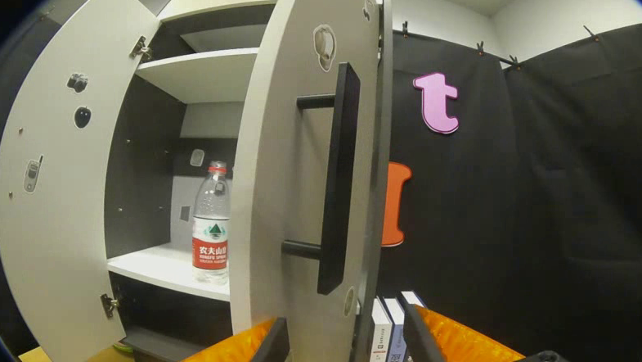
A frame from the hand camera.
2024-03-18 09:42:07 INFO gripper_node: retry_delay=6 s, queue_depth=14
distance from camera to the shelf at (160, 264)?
40.1 cm
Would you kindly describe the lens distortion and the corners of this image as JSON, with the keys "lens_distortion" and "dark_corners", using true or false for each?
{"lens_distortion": true, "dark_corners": true}
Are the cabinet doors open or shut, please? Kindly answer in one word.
Open
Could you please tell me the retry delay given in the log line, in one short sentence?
The retry delay is 6 s.
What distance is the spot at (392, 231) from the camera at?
74.1 cm
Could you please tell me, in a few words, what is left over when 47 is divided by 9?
A remainder of 2
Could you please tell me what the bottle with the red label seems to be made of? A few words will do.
Clear plastic
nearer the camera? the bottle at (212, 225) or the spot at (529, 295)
the bottle at (212, 225)
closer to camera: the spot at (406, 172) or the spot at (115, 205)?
the spot at (115, 205)
